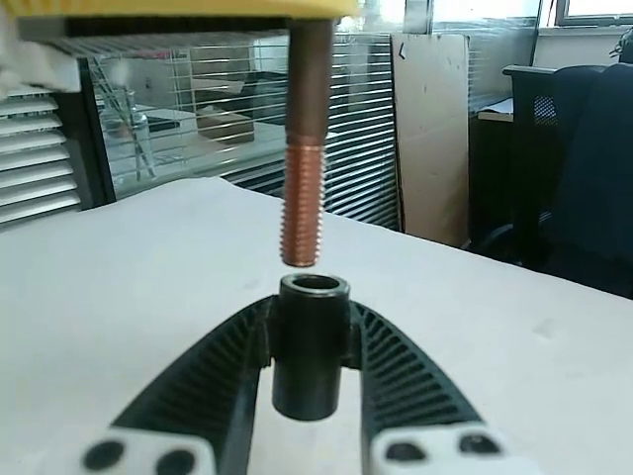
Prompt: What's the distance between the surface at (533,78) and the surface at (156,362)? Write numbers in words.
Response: Twenty-five inches

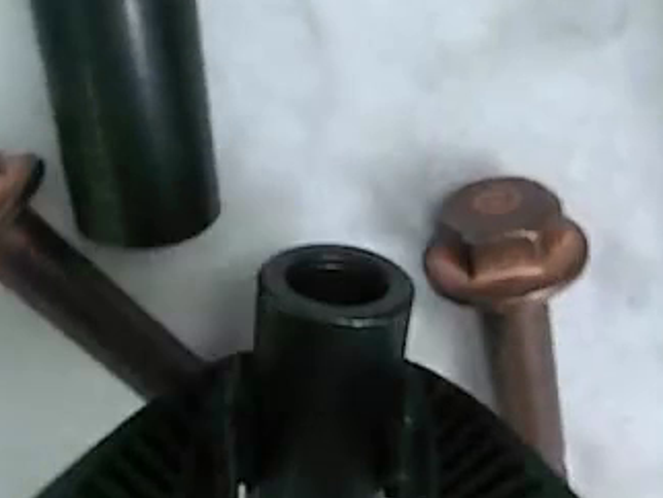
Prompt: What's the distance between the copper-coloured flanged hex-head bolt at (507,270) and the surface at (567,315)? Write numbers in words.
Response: One inch

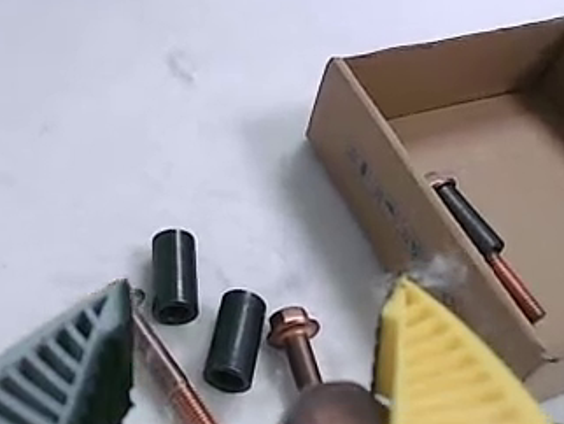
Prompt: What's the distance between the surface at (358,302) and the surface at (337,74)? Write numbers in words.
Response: Four inches

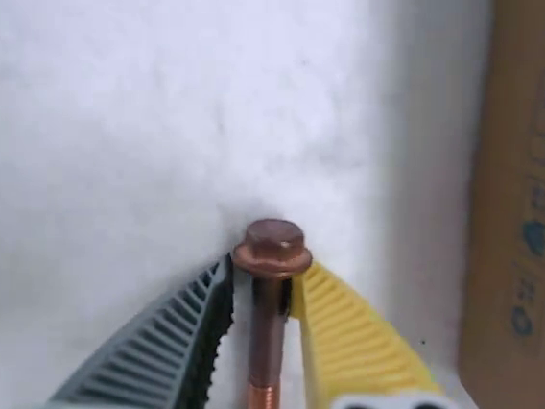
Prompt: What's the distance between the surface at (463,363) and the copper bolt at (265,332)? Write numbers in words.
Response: Three inches

